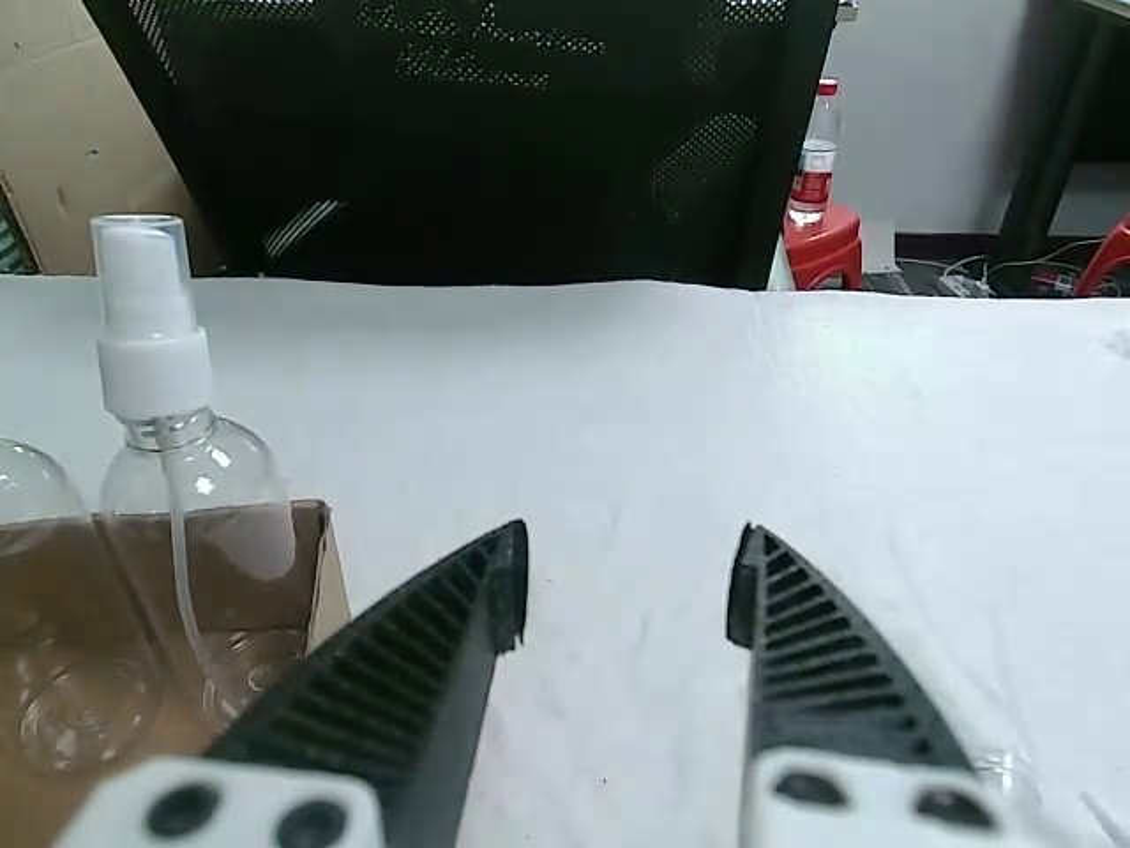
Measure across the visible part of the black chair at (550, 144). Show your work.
Real span ≈ 45.2 cm
Edges: (165, 144), (800, 144)
Apparent span = 800 - 165 = 635 px
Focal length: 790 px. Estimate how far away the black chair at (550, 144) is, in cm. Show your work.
Distance = focal length · real span / apparent span = 790 · 45.2 / 635 = 56.2 cm
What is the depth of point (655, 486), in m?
0.322
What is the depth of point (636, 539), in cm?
29.7
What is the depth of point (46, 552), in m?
0.194
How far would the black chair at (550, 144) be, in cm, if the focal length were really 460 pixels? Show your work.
Distance = focal length · real span / apparent span = 460 · 45.2 / 635 = 32.7 cm
